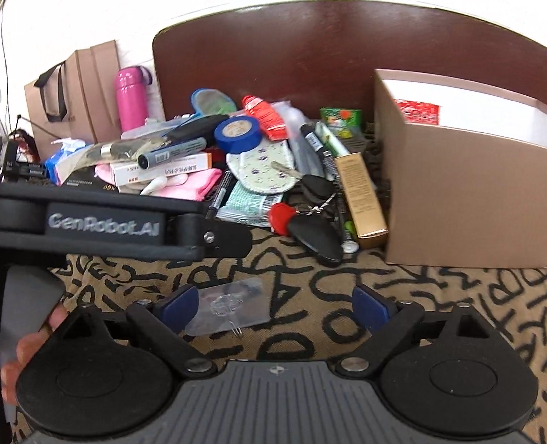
* **shallower of the point at (452, 98) and the point at (188, 225):** The point at (188, 225)
* **Euclidean the point at (188, 225)–the point at (140, 116):** 51.2 centimeters
* **farther from viewpoint the point at (303, 311) vs the point at (315, 268):** The point at (315, 268)
